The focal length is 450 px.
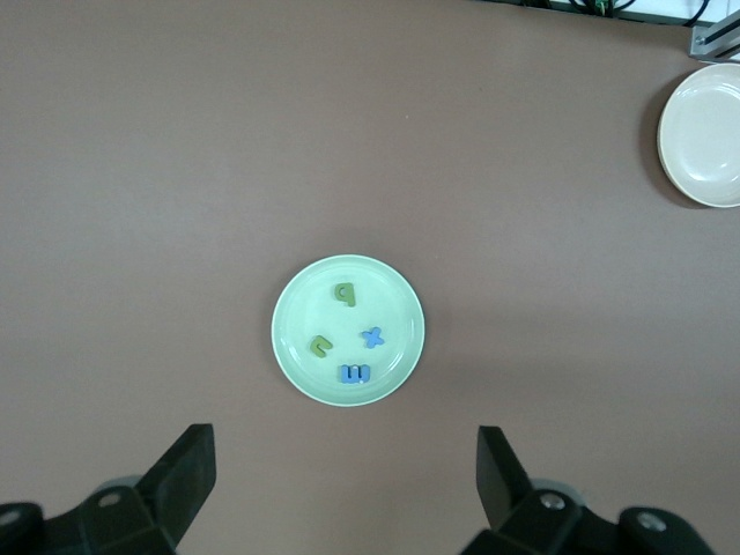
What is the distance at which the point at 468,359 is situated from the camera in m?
0.629

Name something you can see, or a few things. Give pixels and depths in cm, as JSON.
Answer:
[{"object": "green plate", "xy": [393, 301], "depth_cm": 61.0}]

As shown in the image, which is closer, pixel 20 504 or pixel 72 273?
pixel 20 504

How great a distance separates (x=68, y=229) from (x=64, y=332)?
133 millimetres

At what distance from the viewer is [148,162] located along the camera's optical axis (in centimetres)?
57.5

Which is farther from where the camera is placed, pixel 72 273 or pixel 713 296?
pixel 713 296

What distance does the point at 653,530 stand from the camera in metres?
0.093

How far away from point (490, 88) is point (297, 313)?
406 millimetres

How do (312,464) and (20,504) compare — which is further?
(312,464)

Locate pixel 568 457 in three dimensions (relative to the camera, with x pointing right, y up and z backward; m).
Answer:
(0.285, -0.256, -0.651)

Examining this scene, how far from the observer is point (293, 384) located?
22.86 inches

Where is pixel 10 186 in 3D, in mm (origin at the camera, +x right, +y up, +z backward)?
(-457, 121, -560)

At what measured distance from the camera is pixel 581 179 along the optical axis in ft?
2.077

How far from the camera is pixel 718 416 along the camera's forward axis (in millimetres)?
672

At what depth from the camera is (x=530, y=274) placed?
63.2 cm

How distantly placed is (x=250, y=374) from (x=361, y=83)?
1.365ft

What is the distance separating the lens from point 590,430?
653 mm

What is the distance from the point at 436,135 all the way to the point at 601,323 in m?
0.358
